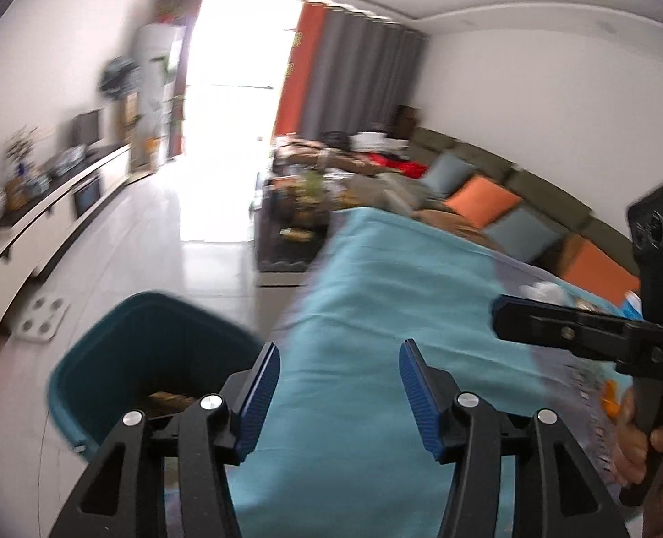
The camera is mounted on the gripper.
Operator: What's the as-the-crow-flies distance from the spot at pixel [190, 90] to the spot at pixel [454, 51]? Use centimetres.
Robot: 333.8
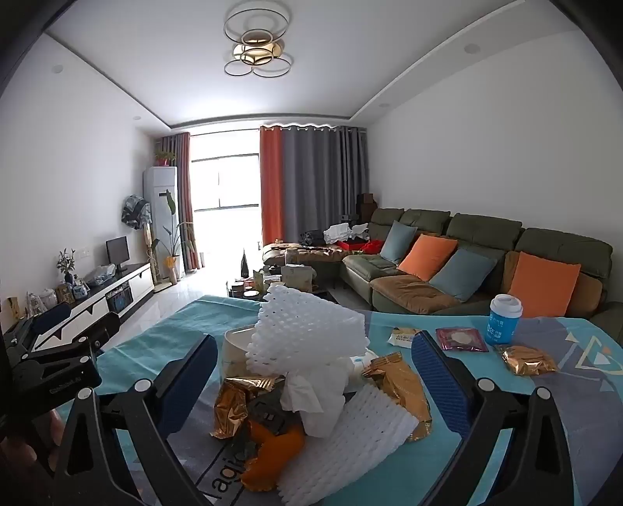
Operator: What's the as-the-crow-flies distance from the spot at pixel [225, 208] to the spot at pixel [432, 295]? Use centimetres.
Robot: 349.8
